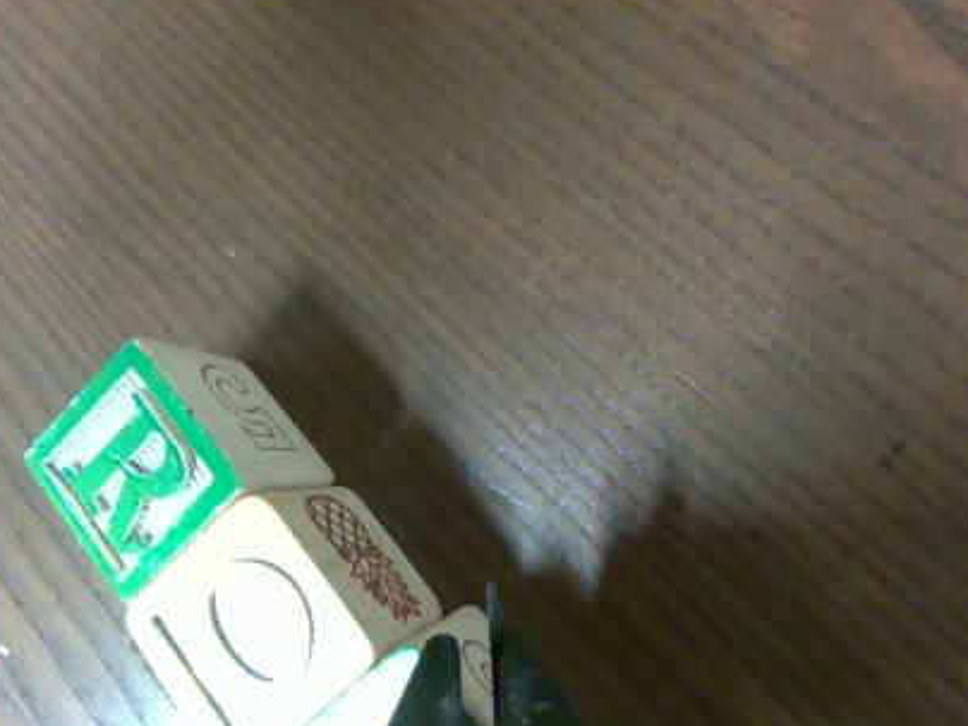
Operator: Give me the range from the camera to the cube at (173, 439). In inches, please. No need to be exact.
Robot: Relative to the camera, the cube at (173, 439) sits at a depth of 4 inches.
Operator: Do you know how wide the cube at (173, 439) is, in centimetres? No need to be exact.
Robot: Width-wise, the cube at (173, 439) comes in at 4 centimetres.
